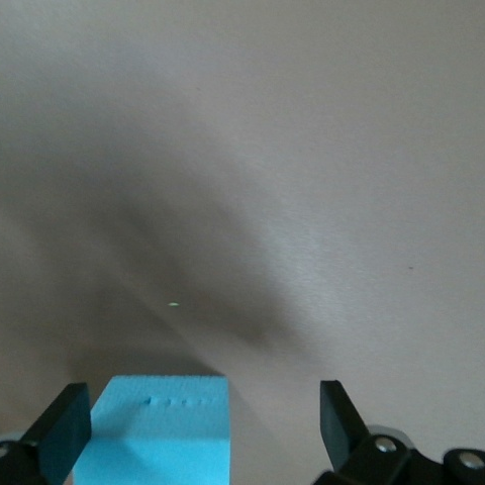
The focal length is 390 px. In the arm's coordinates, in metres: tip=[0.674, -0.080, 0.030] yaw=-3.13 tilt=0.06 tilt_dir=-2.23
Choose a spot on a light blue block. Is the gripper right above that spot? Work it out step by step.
Light blue block: at (155, 430)
Going straight down, the gripper lands at: (207, 357)
Offset right in the picture ≈ -0.019 m
Offset up in the picture ≈ -0.010 m
Picture right, in the arm's axes = (cos(yaw), sin(yaw)) = (cos(-3.13), sin(-3.13)) = (-1.000, -0.012)
Picture up, in the arm's axes = (-sin(yaw), cos(yaw)) = (0.012, -1.000)
Move = offset right × picture right + offset up × picture up = -0.019 × (-1.000, -0.012) + (-0.010) × (0.012, -1.000) = (0.019, 0.010) m
Goal = tip + move = (0.674, -0.080) + (0.019, 0.010) = (0.693, -0.070) m
Distance to move = √(0.019² + 0.010²) = 0.021 m
Lined up (within 0.02 m)? 0.021 ≥ 0.02, so no
